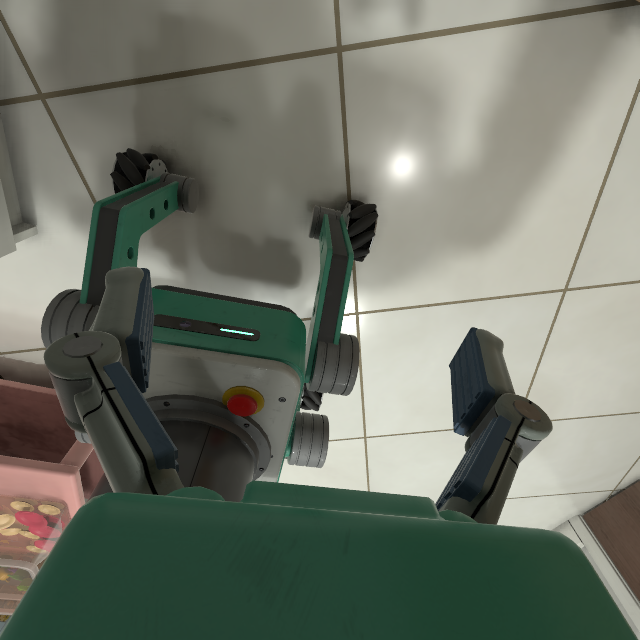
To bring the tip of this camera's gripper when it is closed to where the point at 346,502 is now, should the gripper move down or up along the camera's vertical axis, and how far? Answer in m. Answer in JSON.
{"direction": "down", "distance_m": 0.028}

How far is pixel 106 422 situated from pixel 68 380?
1.5 centimetres

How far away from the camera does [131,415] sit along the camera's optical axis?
0.063 m

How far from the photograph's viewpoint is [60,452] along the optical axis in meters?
0.936

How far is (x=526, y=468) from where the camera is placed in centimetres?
115.6

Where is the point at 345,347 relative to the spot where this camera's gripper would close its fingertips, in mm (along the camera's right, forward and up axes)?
(36, 291, -37)

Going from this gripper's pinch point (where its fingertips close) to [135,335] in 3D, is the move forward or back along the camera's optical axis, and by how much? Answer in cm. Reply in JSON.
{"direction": "back", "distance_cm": 4.5}

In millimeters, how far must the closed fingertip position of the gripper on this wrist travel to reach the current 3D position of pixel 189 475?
254

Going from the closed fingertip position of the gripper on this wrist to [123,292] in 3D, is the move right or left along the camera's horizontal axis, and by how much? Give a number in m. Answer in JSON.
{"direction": "left", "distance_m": 0.060}

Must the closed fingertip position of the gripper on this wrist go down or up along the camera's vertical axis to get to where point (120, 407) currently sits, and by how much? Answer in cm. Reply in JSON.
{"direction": "down", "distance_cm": 1.7}

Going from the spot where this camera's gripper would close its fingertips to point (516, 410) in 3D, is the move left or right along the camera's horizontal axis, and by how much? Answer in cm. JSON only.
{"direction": "right", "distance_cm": 5.9}

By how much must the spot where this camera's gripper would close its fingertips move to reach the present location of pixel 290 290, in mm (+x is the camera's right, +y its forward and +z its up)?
(-68, 594, 70)

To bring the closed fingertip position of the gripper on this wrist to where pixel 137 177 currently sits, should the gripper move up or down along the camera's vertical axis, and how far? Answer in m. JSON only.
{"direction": "up", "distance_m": 0.229}

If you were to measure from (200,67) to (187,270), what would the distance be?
1.213 feet

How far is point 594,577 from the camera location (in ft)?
0.137

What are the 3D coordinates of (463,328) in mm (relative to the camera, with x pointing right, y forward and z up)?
(371, 791, -22)

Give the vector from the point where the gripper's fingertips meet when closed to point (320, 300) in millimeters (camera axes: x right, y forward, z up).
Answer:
(2, 284, 27)

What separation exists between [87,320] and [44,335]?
50 millimetres

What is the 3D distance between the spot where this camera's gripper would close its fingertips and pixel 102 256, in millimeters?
372

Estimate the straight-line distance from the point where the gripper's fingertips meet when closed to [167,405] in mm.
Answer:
285
